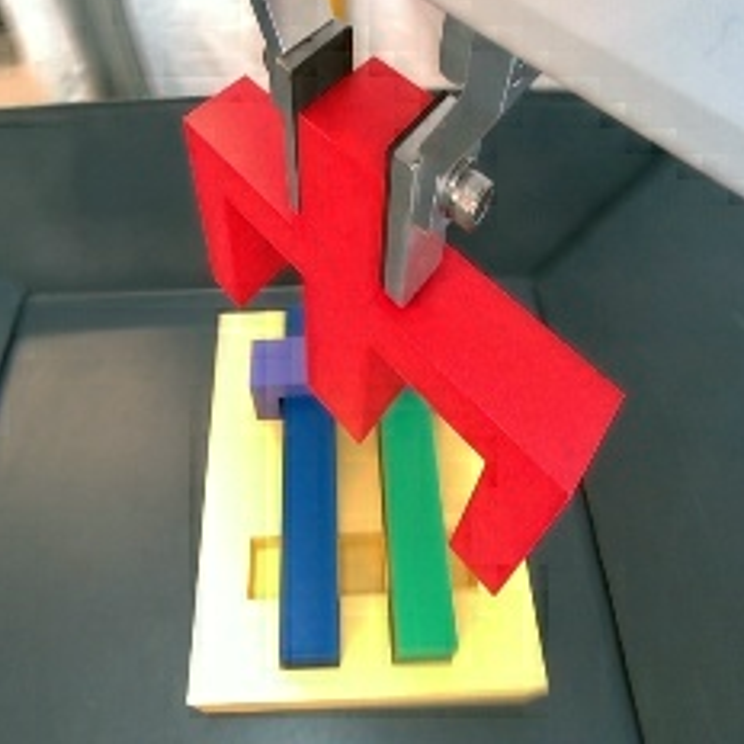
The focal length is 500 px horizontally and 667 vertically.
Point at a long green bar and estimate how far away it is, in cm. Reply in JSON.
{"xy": [424, 630], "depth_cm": 30.6}
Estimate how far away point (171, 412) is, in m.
0.464
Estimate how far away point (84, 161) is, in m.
0.429
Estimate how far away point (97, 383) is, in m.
0.478
